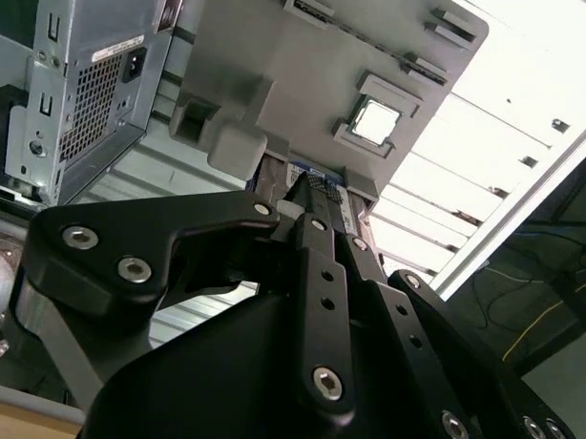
The depth of the spot at 187,78 is 33.6 cm.
The camera sees the spot at 544,73 at a depth of 33.0 cm.
In camera coordinates, the spot at 501,308 has a depth of 159.0 cm.
